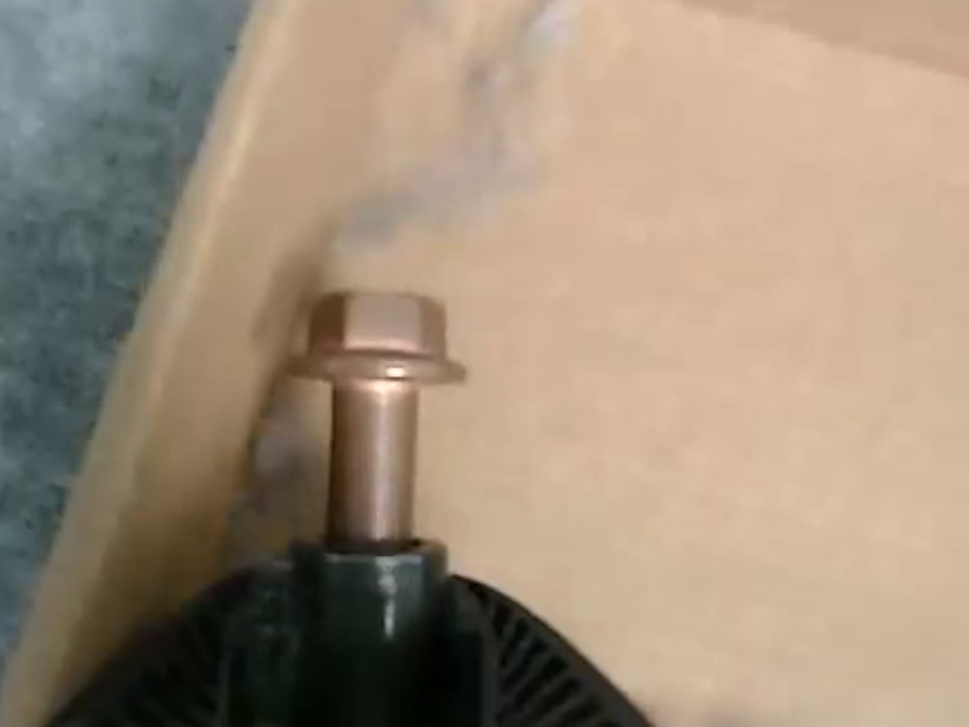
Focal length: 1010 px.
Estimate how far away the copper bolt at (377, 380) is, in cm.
11.8
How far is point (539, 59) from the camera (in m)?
0.186
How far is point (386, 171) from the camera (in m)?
0.177
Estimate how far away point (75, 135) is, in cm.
17.5
